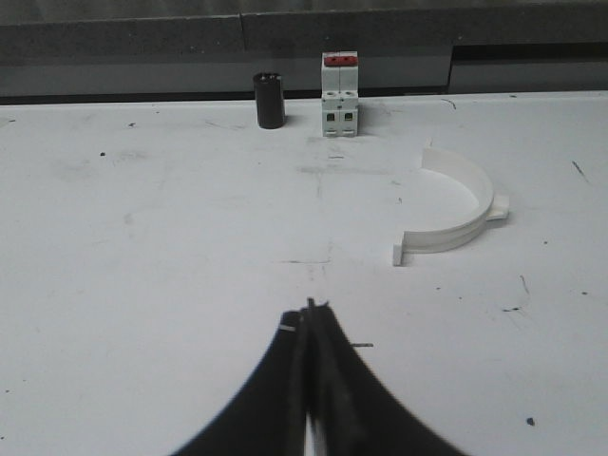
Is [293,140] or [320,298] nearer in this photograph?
[320,298]

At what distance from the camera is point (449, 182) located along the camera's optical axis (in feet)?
1.32

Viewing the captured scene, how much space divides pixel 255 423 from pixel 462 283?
0.27 m

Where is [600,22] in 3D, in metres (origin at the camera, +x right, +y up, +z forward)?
(0.297, 0.193, 0.465)

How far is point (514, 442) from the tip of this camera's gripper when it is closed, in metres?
0.17

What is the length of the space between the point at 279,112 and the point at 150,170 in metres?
0.14

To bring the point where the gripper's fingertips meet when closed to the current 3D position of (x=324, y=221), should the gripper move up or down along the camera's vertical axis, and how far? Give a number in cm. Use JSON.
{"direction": "up", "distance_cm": 2.8}

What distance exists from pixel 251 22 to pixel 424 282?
1.103ft

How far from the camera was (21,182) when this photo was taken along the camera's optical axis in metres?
0.44

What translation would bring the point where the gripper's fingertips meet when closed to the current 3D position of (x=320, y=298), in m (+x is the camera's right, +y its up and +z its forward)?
(0.010, -0.022, 0.190)

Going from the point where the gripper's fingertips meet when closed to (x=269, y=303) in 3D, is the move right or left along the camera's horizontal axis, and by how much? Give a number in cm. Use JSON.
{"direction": "left", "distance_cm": 2.4}

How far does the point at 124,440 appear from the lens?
239 mm

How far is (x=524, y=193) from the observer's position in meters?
0.39

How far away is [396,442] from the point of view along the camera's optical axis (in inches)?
2.48

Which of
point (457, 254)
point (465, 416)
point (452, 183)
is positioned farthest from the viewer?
point (452, 183)

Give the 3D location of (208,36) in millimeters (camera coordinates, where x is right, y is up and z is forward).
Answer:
(-99, 194, 505)

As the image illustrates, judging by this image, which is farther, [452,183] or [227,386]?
[452,183]

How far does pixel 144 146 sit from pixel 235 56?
14.6 centimetres

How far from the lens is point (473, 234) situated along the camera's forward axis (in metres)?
0.34

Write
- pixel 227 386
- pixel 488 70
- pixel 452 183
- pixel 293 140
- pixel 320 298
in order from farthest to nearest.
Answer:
pixel 488 70 > pixel 293 140 > pixel 452 183 > pixel 320 298 > pixel 227 386

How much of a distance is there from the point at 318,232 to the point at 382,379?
0.13 metres

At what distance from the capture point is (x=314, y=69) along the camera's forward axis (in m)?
0.53

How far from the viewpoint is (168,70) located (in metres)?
0.54

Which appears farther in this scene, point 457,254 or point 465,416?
point 457,254

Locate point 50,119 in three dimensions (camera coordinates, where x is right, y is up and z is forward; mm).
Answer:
(-286, 112, 539)

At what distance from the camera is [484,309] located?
0.29 meters

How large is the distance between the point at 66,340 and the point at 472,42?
457 mm
